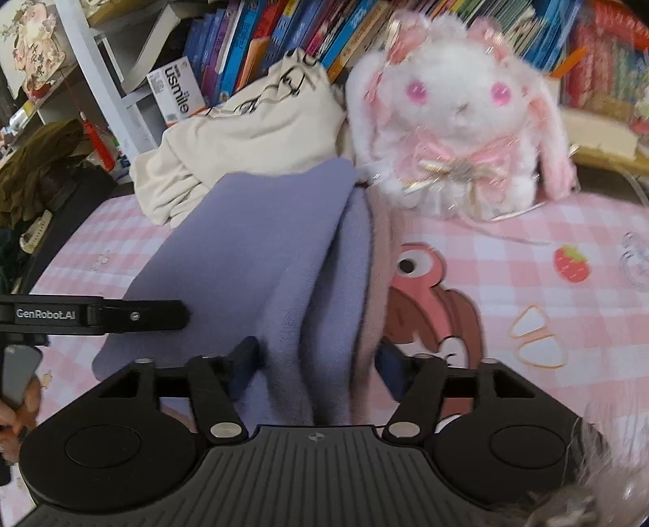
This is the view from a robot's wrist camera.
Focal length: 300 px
camera depth of the point at (517, 100) (inches): 6.1
estimated depth of the white plush rabbit at (458, 118) (inches): 7.0
more remote of the point at (429, 76) and the point at (160, 114): point at (160, 114)
the point at (484, 315) camera depth (inches): 7.1
the point at (484, 315) → the white plush rabbit at (458, 118) length (inches): 5.5
